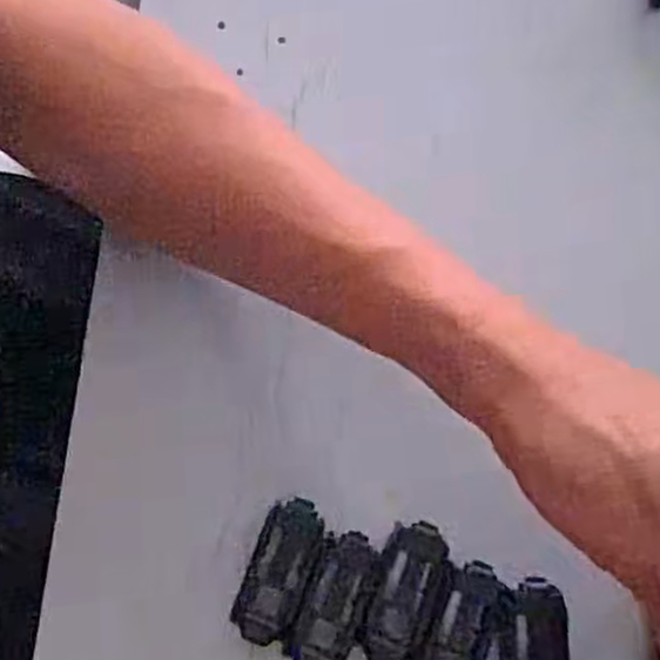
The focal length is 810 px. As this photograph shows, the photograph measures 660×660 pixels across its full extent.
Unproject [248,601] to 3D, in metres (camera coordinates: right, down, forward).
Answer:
(-0.030, 0.097, 0.297)

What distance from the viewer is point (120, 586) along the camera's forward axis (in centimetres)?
32.4

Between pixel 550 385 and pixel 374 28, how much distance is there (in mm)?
241

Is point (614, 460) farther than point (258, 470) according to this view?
No

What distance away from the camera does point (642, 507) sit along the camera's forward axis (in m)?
0.221

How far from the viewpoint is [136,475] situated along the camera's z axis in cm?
32.7

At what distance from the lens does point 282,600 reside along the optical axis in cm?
29.7

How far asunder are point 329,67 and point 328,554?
23.9cm

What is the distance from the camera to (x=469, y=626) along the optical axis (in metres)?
0.301

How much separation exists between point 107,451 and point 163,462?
0.023 metres

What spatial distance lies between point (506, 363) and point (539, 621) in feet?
0.386

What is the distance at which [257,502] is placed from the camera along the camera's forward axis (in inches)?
13.00

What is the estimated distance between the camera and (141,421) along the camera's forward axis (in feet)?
1.068

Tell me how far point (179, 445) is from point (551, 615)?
150mm

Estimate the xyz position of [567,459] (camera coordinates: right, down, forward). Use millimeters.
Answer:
(63, 34, 226)

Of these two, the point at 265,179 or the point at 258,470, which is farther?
the point at 258,470

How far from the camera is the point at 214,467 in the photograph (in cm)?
33.0

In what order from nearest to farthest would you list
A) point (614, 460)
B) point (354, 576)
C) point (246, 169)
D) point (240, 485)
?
point (614, 460) → point (246, 169) → point (354, 576) → point (240, 485)

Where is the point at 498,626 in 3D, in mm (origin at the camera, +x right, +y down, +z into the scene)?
(59, 104, 301)

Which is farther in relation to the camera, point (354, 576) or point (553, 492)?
point (354, 576)

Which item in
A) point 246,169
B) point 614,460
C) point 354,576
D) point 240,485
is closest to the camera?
point 614,460

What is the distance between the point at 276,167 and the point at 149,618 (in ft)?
0.623

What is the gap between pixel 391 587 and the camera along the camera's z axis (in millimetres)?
300
